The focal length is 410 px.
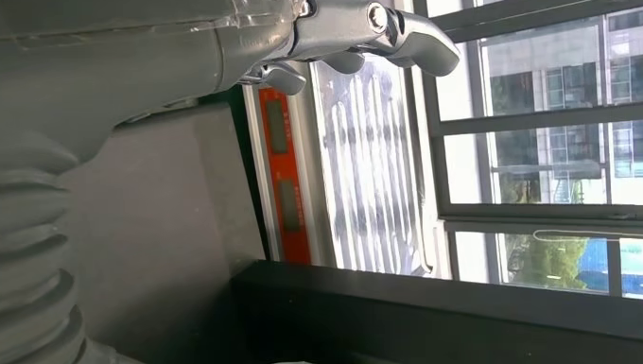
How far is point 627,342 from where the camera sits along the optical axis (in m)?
0.194

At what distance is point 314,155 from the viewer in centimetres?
39.6

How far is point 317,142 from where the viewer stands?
15.46 inches

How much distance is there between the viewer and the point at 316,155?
15.58 inches

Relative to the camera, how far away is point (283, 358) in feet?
1.172

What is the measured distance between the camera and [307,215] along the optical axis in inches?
16.00

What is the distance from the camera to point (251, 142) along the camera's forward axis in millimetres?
408

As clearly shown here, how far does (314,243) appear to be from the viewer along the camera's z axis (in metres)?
0.408

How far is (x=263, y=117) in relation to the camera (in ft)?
1.335
